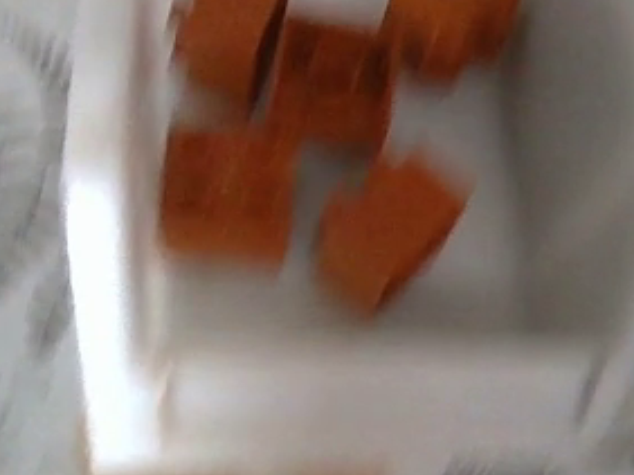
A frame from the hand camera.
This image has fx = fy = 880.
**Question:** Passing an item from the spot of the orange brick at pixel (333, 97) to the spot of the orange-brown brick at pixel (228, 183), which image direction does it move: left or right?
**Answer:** left

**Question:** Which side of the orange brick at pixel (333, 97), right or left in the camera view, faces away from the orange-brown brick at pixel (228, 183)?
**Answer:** right

